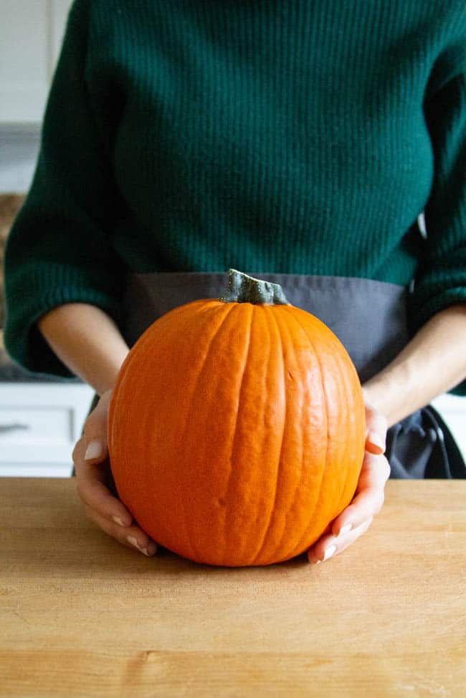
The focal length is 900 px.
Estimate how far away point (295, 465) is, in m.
0.66
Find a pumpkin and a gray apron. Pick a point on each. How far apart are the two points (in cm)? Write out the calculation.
Pumpkin: at (237, 428), depth ≈ 64.9 cm
Gray apron: at (351, 324), depth ≈ 100.9 cm
Gap across the image ≈ 15.5 cm
Depth gap = 100.9 - 64.9 = 36.0 cm
Distance = sqrt(gap across the image^2 + depth gap^2) = sqrt(15.5^2 + 36.0^2) = 39.2 cm
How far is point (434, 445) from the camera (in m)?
1.03
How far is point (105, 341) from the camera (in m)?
0.94
